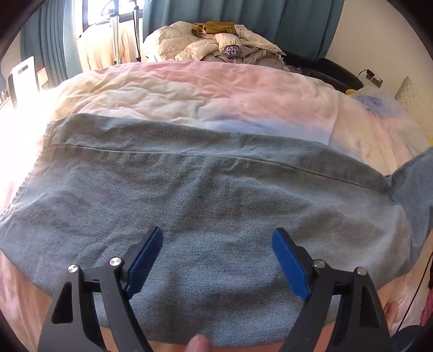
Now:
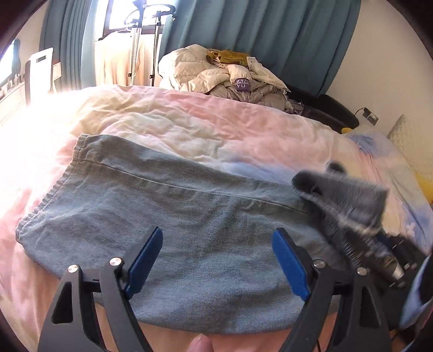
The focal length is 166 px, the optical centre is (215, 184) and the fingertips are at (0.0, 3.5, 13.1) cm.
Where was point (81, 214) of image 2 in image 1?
[41, 199]
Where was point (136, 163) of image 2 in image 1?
[99, 136]
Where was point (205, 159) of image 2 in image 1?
[182, 121]
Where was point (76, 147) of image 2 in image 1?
[44, 135]
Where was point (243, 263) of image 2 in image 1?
[226, 246]
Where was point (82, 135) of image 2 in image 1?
[51, 122]
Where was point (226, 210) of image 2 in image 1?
[199, 174]
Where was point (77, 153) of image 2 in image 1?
[45, 140]
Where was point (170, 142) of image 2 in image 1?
[144, 110]
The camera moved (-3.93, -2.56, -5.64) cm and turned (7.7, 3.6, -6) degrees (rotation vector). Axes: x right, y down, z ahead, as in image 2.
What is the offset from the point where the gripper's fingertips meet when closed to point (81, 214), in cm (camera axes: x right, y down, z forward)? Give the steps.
Match in image 1: (41, 199)
Lens distortion: too large to triangulate
Depth ≈ 15.1 cm
Right of the camera ≈ -16.5 cm
Down from the camera ≈ 3.7 cm
Offset = (right, down, depth) - fingertips = (-16.5, 3.7, 15.1) - (0.0, 3.5, 13.1) = (-16.5, 0.2, 2.0) cm
Between the fingers? no
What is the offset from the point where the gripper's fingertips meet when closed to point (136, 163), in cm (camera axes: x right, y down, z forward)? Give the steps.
Match in image 1: (99, 136)
Lens distortion: too large to triangulate
Depth ≈ 22.4 cm
Right of the camera ≈ -11.7 cm
Down from the camera ≈ -3.0 cm
Offset = (right, down, depth) - fingertips = (-11.7, -3.0, 22.4) - (0.0, 3.5, 13.1) = (-11.7, -6.5, 9.3) cm
Between the fingers? no
